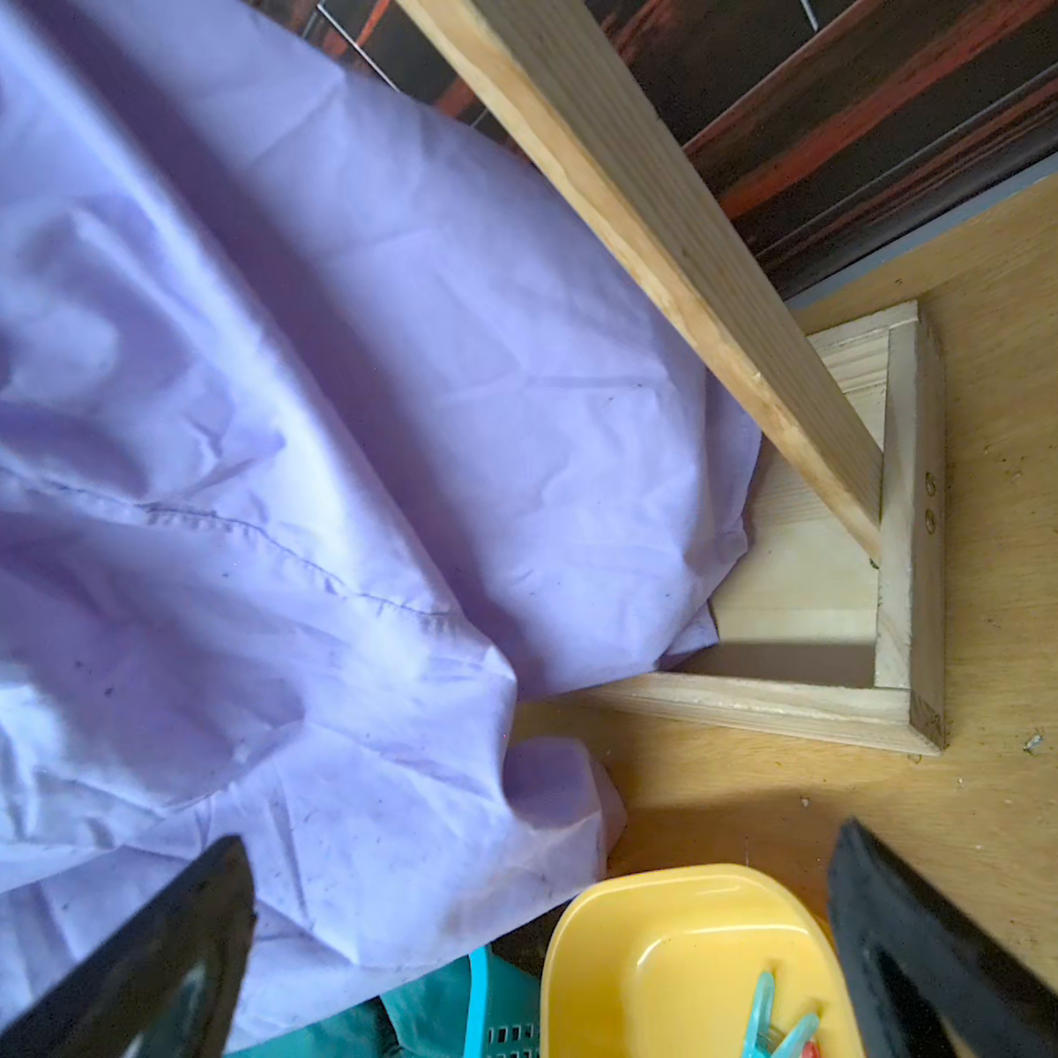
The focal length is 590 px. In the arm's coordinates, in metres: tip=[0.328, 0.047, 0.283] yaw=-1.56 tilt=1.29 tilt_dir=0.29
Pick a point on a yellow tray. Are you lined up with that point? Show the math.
Yellow tray: pixel (666, 942)
Going straight down, the gripper lands at: (985, 998)
Offset right in the image ≈ -0.146 m
Offset up in the image ≈ 0.031 m
Image right, in the arm's axes = (cos(yaw), sin(yaw)) = (cos(-1.56), sin(-1.56)) = (0.011, -1.000)
Image up, in the arm's axes = (-sin(yaw), cos(yaw)) = (1.000, 0.011)
Move = offset right × image right + offset up × image up = -0.146 × (0.011, -1.000) + 0.031 × (1.000, 0.011) = (0.029, 0.146) m
Goal = tip + move = (0.328, 0.047) + (0.029, 0.146) = (0.357, 0.193) m
Distance to move = √(0.029² + 0.146²) = 0.149 m
Lined up (within 0.02 m)? 0.149 ≥ 0.02, so no
